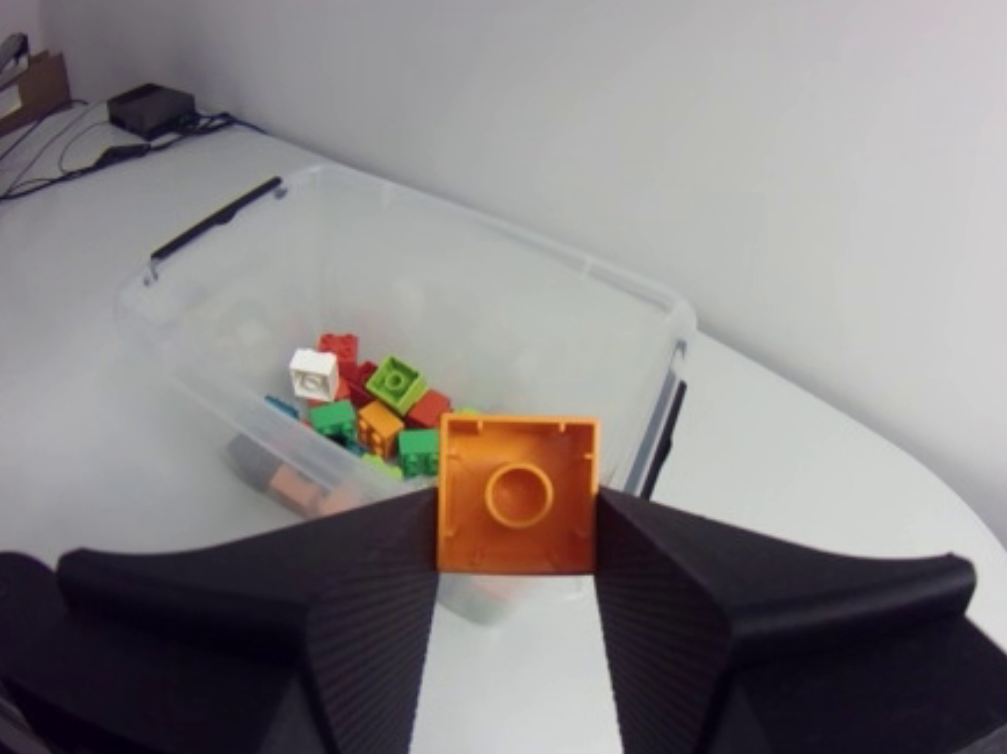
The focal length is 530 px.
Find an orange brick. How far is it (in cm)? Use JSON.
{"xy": [516, 493], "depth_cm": 9.5}
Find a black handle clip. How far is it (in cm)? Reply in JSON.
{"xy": [219, 219], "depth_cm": 27.1}
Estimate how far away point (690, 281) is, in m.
0.550
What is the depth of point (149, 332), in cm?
20.6
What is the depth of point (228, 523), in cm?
32.4
